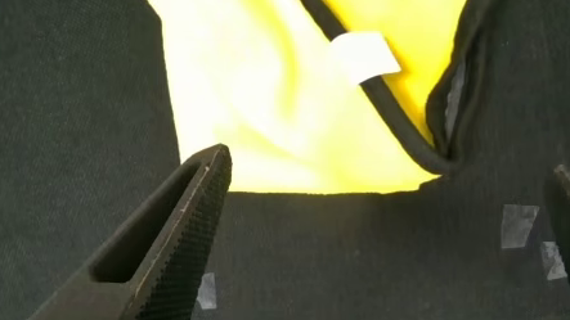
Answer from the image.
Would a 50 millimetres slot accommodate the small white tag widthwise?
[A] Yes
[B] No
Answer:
A
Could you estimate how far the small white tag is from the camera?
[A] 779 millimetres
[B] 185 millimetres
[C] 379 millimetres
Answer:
B
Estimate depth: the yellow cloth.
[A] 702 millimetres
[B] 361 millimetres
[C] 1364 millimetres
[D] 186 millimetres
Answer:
D
